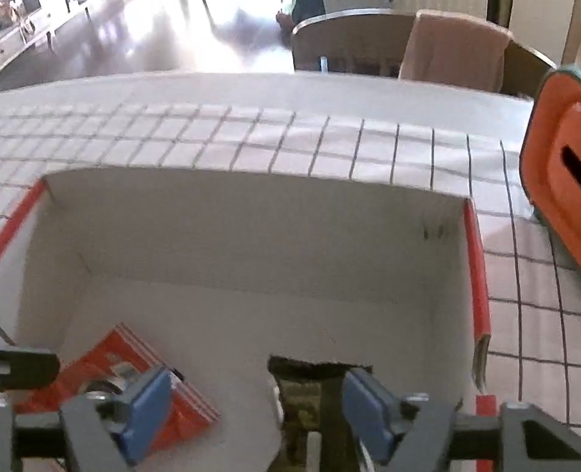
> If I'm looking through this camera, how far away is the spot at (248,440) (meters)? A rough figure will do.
0.26 meters
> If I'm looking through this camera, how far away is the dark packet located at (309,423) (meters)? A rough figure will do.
0.22 meters
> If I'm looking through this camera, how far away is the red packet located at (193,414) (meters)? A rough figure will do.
0.25 meters
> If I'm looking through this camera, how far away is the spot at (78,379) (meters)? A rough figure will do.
0.25 meters
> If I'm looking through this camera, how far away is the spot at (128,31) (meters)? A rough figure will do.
2.91 meters
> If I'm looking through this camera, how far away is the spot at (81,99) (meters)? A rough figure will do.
0.58 meters
